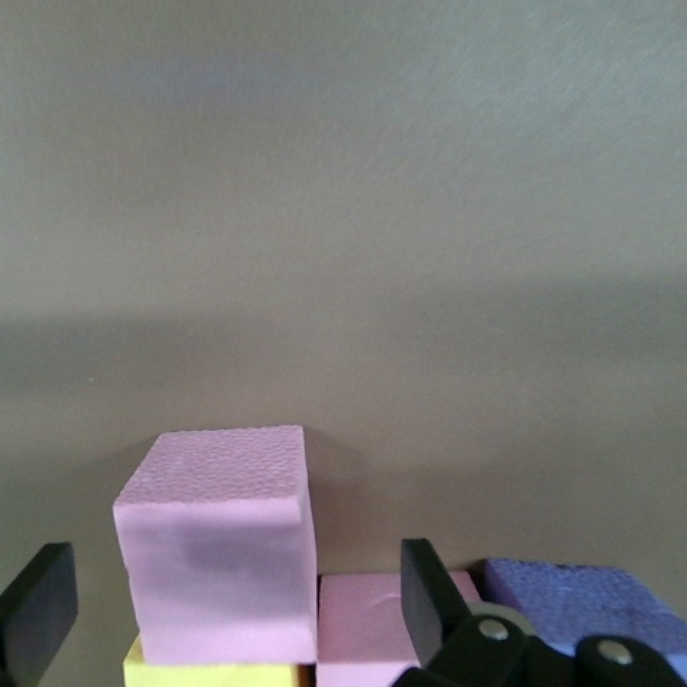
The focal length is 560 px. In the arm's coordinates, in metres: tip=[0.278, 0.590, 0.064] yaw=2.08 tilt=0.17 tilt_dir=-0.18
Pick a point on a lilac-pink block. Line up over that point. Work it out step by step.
Lilac-pink block: at (213, 508)
Spot straight below the gripper: (243, 535)
Offset right in the picture ≈ -0.009 m
Offset up in the picture ≈ 0.008 m
Picture right, in the arm's axes = (cos(yaw), sin(yaw)) = (cos(2.08), sin(2.08)) = (-0.487, 0.873)
Picture up, in the arm's axes = (-sin(yaw), cos(yaw)) = (-0.873, -0.487)
Move = offset right × picture right + offset up × picture up = -0.009 × (-0.487, 0.873) + 0.008 × (-0.873, -0.487) = (-0.003, -0.012) m
Target = tip + move = (0.278, 0.590) + (-0.003, -0.012) = (0.275, 0.578) m
Length of the move = √((-0.003)² + (-0.012)²) = 0.012 m
Already lined up (within 0.02 m)? 0.012 < 0.02, so yes
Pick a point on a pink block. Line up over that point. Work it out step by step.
Pink block: at (364, 640)
Spot straight below the gripper: (243, 535)
Offset right in the picture ≈ 0.039 m
Offset up in the picture ≈ -0.051 m
Picture right, in the arm's axes = (cos(yaw), sin(yaw)) = (cos(2.08), sin(2.08)) = (-0.487, 0.873)
Picture up, in the arm's axes = (-sin(yaw), cos(yaw)) = (-0.873, -0.487)
Move = offset right × picture right + offset up × picture up = 0.039 × (-0.487, 0.873) + (-0.051) × (-0.873, -0.487) = (0.026, 0.059) m
Target = tip + move = (0.278, 0.590) + (0.026, 0.059) = (0.304, 0.649) m
Length of the move = √(0.026² + 0.059²) = 0.064 m
Already lined up (within 0.02 m)? 0.064 ≥ 0.02, so no
